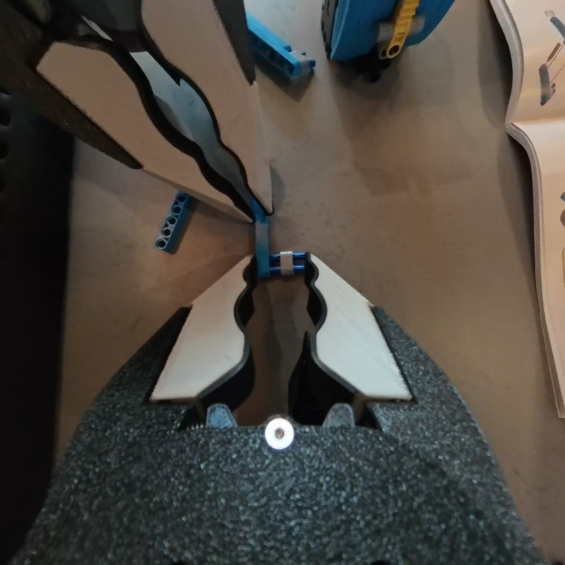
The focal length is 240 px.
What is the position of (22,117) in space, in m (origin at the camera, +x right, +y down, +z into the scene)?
(-0.163, -0.104, 0.149)

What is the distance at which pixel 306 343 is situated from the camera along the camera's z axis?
0.490ft

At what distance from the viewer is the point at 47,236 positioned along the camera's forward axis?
151 mm

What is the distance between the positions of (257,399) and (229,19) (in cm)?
17.7

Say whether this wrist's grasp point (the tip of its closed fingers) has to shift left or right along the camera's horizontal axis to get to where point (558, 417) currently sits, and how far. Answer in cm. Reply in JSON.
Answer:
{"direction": "right", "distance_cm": 16.5}

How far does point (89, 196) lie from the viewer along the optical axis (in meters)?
0.16

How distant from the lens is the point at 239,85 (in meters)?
0.10

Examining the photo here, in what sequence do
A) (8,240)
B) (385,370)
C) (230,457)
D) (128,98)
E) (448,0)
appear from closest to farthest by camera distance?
(230,457) → (385,370) → (128,98) → (448,0) → (8,240)

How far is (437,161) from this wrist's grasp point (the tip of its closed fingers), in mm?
123

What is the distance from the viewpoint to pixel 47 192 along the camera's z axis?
152mm

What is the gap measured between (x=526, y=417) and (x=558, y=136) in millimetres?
170

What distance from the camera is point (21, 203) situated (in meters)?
0.15

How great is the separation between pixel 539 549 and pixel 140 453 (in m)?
0.23

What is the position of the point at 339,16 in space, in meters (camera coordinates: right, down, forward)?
(0.033, -0.153, 0.137)

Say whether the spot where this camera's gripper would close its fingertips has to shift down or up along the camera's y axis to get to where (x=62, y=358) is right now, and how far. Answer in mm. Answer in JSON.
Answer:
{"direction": "down", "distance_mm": 65}

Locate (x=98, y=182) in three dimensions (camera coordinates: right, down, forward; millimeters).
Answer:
(-127, -69, 164)

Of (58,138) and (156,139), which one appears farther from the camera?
(58,138)

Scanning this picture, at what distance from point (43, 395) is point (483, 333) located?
0.896ft

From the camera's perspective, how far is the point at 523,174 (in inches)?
6.10

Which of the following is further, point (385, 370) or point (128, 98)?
point (128, 98)

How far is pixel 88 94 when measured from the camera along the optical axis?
0.291 feet

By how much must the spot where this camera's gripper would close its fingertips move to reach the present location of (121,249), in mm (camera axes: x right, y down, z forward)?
(-107, -7, 7)

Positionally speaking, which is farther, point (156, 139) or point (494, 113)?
point (494, 113)

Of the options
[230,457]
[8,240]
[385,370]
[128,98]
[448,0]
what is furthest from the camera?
[8,240]

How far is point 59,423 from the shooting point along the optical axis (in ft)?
0.49

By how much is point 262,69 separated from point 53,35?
0.13 m

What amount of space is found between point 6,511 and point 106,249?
155 millimetres
